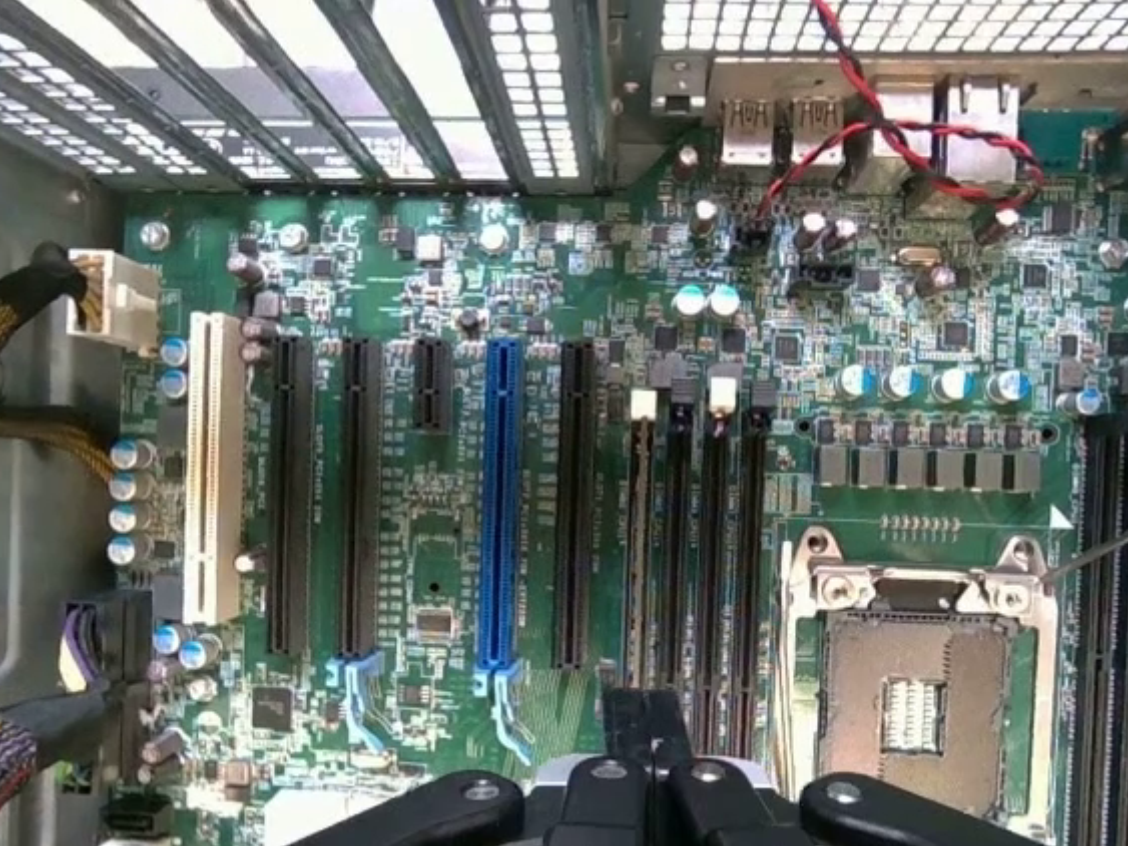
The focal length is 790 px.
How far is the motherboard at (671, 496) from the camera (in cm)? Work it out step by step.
Real size ≈ 27.1 cm
Edges: (113, 522), (1084, 478)
Size in pixels = √((1084 - 113)² + (522 - 478)²) = 972 px
Depth = focal length × real size / size in pixels = 790 × 27.1 / 972 = 22.0 cm
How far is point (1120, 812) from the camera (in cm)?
21.3
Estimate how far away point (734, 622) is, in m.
0.22
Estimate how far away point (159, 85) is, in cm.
16.7
